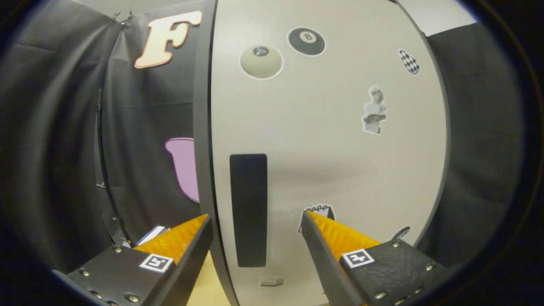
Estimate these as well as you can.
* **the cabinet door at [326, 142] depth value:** 17.1 cm.
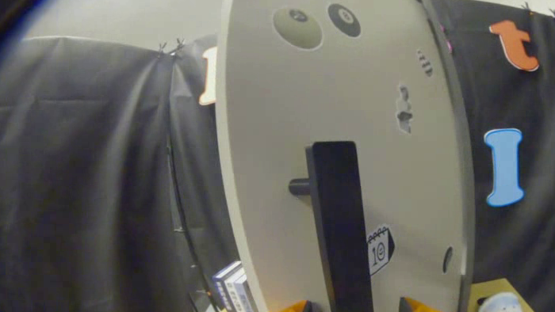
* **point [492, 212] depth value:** 65.3 cm.
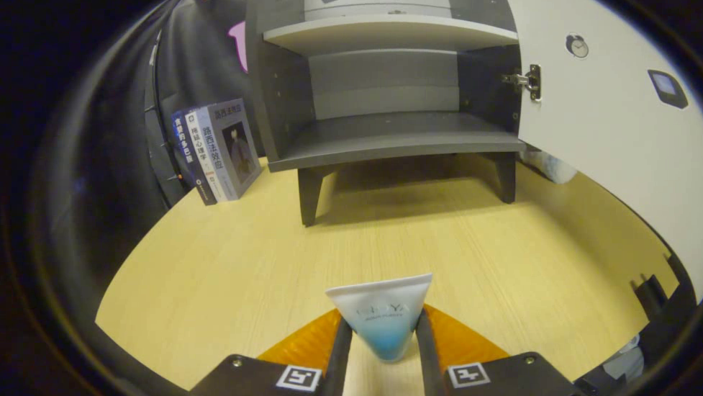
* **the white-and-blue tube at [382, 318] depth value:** 10.8 cm.
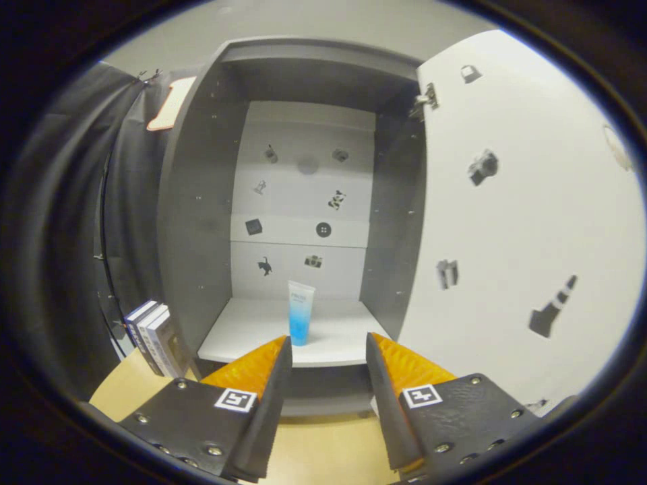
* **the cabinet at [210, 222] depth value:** 37.0 cm.
